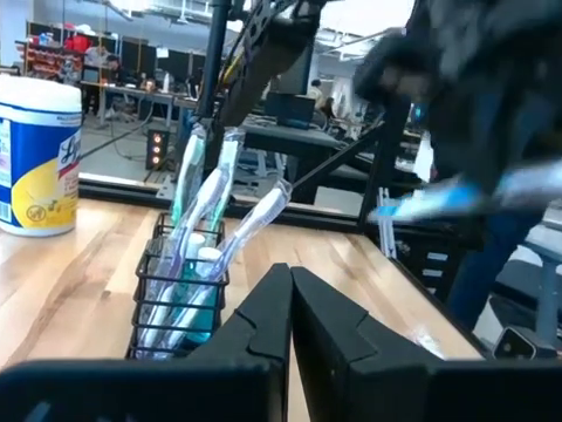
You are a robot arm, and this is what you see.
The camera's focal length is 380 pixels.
<question>What depth does the camera see the surface at x=320, y=286 at?
A) 9.1 centimeters
B) 18.1 centimeters</question>
<answer>A</answer>
<question>Roughly how much farther back than the surface at x=505, y=100 is the surface at x=67, y=238?
A) 8.6 centimeters
B) 15.8 centimeters
C) 53.4 centimeters
D) 29.0 centimeters</question>
<answer>D</answer>
<question>Depth check: which is nearer the camera, the surface at x=54, y=231 or the surface at x=399, y=280?
A) the surface at x=54, y=231
B) the surface at x=399, y=280</question>
<answer>A</answer>
<question>Estimate how far from the lens the surface at x=87, y=349 is.
A) 149.1 centimeters
B) 74.0 centimeters
C) 36.7 centimeters
D) 18.2 centimeters</question>
<answer>C</answer>
<question>How far is the surface at x=180, y=235 from me, looking through this camera?
A) 33.8 centimeters
B) 19.9 centimeters</question>
<answer>A</answer>
